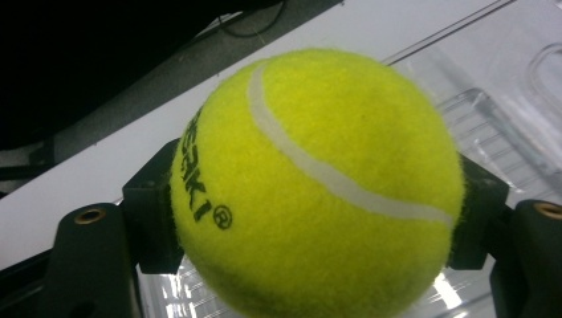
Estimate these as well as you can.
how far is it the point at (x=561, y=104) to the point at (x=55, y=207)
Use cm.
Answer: 36.8 centimeters
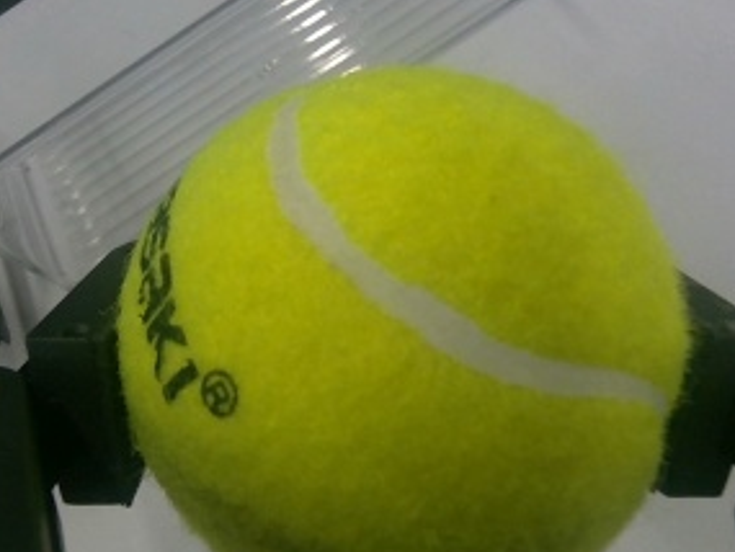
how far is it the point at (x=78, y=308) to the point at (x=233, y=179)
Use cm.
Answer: 3.3 centimeters
